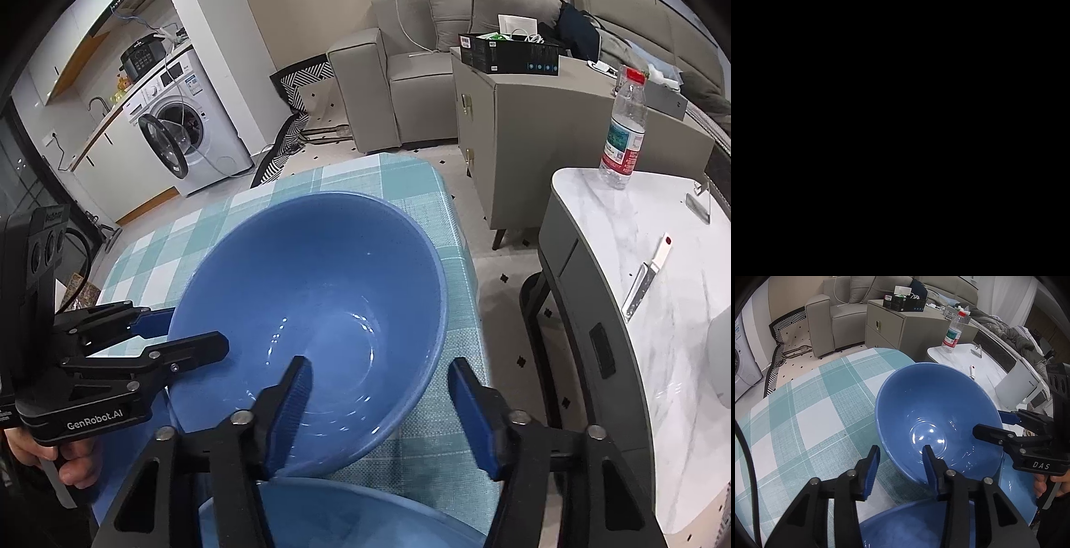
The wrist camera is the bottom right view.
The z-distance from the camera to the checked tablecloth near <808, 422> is 7.0 inches.
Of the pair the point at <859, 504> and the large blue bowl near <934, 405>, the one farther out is the large blue bowl near <934, 405>.
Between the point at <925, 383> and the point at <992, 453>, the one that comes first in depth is the point at <992, 453>.
